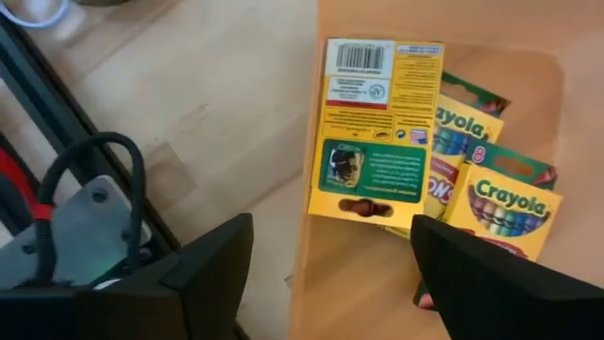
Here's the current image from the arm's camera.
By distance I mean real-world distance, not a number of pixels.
measured distance the spot at pixel [296, 181] to the spot at pixel [283, 193]:
0.012 meters.
the spot at pixel [402, 144] depth (from camera):
0.187 meters.
the spot at pixel [505, 70] depth:
0.220 meters.
lens-to-spot at pixel [485, 185] distance:
0.191 meters.
range to the spot at pixel [296, 181]:
0.206 meters.
the spot at pixel [283, 193] depth value:
0.207 meters.
